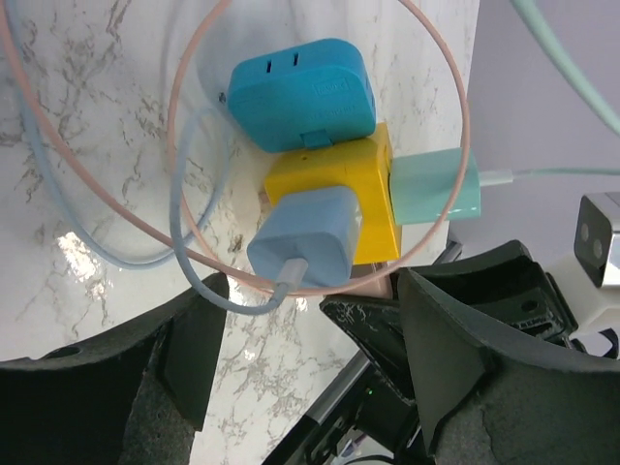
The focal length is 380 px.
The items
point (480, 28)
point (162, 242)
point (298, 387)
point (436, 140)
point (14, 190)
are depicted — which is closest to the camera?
point (14, 190)

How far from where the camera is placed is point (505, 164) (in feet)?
1.69

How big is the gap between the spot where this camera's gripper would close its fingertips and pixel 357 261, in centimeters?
5.8

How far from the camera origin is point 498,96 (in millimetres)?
476

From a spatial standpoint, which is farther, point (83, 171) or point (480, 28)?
point (480, 28)

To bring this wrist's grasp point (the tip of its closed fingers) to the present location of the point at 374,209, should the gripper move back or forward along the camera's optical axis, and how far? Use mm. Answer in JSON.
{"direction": "forward", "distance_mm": 34}

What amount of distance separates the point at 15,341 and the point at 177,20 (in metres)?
0.15

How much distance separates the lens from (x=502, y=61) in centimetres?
45.3

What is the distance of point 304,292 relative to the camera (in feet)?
0.52

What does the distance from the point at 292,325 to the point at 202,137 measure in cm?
17.3

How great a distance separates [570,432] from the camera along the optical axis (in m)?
0.05

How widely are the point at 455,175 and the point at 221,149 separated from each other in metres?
0.12

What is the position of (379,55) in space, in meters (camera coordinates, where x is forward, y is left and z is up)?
(0.281, -0.047, 0.133)

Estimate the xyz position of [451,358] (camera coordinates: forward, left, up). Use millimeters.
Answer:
(91, -33, -30)

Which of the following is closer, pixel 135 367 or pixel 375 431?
pixel 135 367

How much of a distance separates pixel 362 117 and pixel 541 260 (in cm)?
50.0

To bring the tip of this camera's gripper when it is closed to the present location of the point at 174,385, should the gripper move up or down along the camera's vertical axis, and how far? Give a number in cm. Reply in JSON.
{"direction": "down", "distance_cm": 1.9}

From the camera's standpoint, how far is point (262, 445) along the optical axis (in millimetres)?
328

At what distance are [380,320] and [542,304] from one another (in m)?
0.08

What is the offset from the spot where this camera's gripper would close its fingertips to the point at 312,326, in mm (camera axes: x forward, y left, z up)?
(182, 1, -62)

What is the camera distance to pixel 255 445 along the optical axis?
1.047 ft

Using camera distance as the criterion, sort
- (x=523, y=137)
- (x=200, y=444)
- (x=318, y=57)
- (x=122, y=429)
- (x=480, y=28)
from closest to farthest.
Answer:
(x=122, y=429), (x=318, y=57), (x=200, y=444), (x=480, y=28), (x=523, y=137)

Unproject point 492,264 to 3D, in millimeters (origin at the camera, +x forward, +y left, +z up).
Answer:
(229, -107, -19)

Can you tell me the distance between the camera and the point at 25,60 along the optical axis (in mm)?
125

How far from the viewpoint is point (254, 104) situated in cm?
17.2

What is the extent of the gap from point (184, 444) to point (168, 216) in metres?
0.11

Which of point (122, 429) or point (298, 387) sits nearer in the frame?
point (122, 429)
